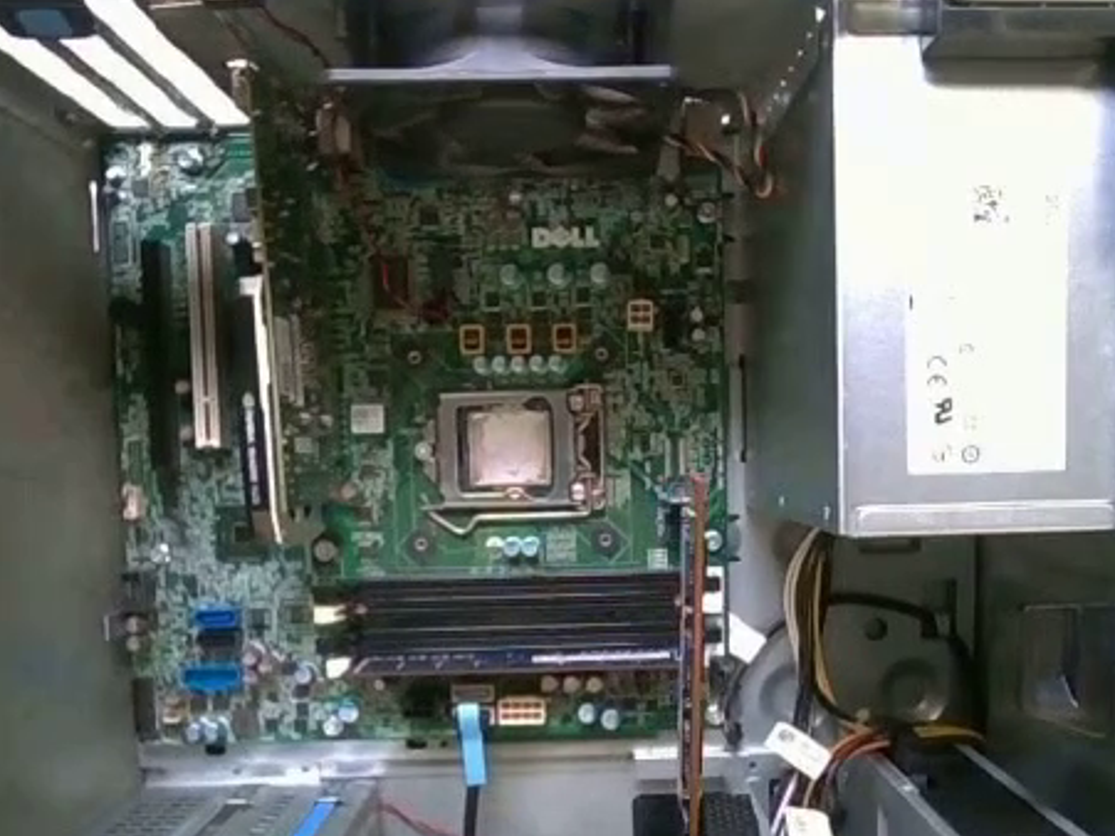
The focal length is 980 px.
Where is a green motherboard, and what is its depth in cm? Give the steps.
Pixel: (399, 392)
Edges: (120, 418), (726, 409)
Apparent size = sqrt((726 - 120)^2 + (418 - 409)^2) = 606 px
Real size: about 24.4 cm
Distance from the camera = focal length * real size / apparent size = 980 * 24.4 / 606 = 39.5 cm
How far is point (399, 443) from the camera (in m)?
0.395
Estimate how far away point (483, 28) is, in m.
0.248
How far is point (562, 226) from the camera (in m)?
0.390
